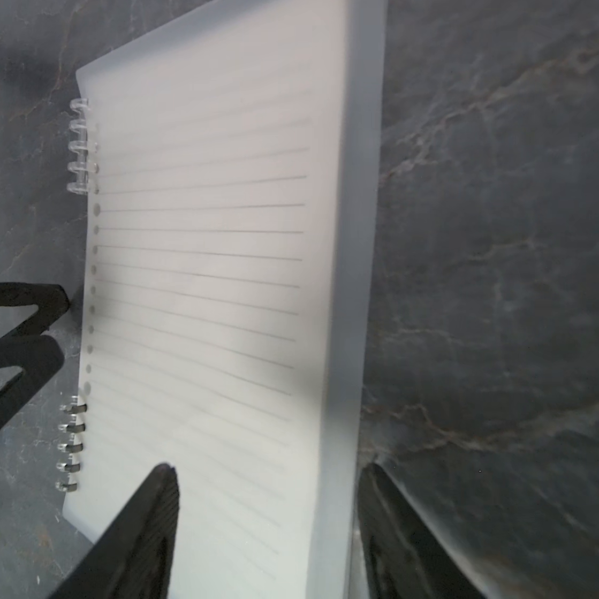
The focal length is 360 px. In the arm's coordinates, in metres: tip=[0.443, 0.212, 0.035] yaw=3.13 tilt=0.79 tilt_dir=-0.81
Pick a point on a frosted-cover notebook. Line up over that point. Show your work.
Frosted-cover notebook: at (233, 115)
Going straight down, the gripper lands at: (309, 453)
Error right in the image: about -0.028 m
Error up in the image: about 0.108 m
Image right, in the arm's axes = (cos(yaw), sin(yaw)) = (cos(3.13), sin(3.13)) = (-1.000, 0.012)
Image up, in the arm's axes = (-sin(yaw), cos(yaw)) = (-0.012, -1.000)
Move = error right * image right + error up * image up = -0.028 * (-1.000, 0.012) + 0.108 * (-0.012, -1.000) = (0.027, -0.108) m
New position = tip + move = (0.443, 0.212) + (0.027, -0.108) = (0.470, 0.104) m
Length of the move = sqrt(0.027^2 + (-0.108)^2) = 0.111 m
Lined up before the move (within 0.02 m)? 0.111 >= 0.02, so no
